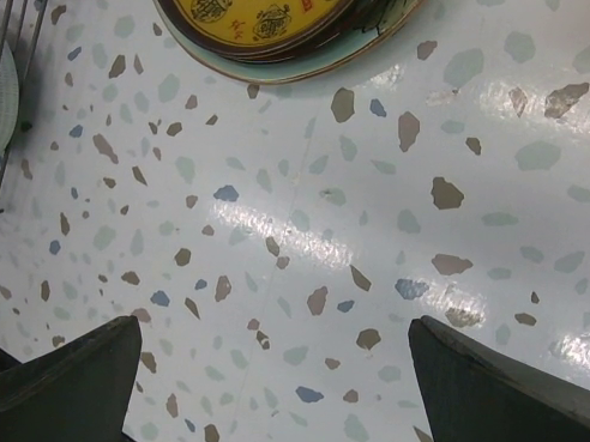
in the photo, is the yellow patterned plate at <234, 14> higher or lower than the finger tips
In the photo, the yellow patterned plate at <234, 14> appears higher than the finger tips.

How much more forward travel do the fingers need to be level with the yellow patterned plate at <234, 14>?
Still 19.2 cm.

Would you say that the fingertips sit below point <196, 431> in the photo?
No.

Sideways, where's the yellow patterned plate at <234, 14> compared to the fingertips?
Roughly 2.2 cm left.

